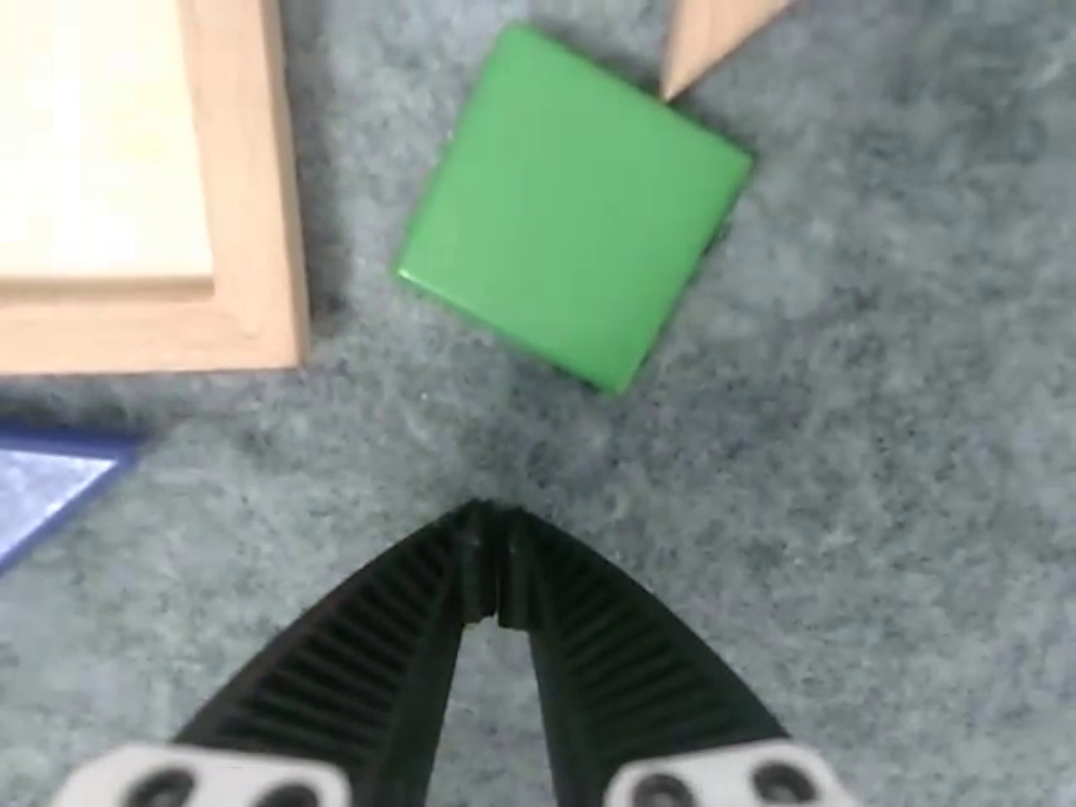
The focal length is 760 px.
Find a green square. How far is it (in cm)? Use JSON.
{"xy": [570, 200], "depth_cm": 9.6}
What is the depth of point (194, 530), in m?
0.115
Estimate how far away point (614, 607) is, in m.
0.096
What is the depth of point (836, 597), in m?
0.121
